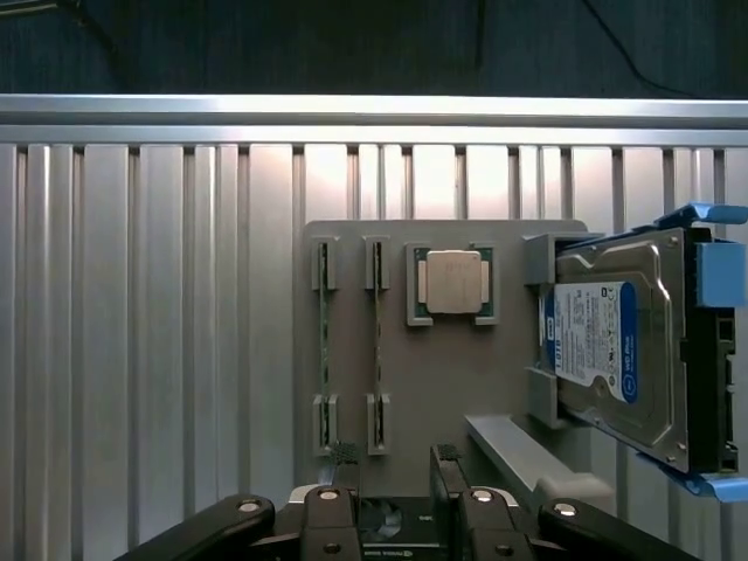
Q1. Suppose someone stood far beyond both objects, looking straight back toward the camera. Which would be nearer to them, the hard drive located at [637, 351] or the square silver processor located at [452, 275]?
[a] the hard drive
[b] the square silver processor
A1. b

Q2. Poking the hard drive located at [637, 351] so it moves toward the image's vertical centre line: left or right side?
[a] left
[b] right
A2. b

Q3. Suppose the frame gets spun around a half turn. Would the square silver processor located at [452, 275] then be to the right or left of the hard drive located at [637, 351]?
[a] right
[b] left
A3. a

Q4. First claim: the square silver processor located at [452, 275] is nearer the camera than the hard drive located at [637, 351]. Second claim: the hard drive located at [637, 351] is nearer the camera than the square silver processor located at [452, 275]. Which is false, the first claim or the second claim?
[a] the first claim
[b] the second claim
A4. a

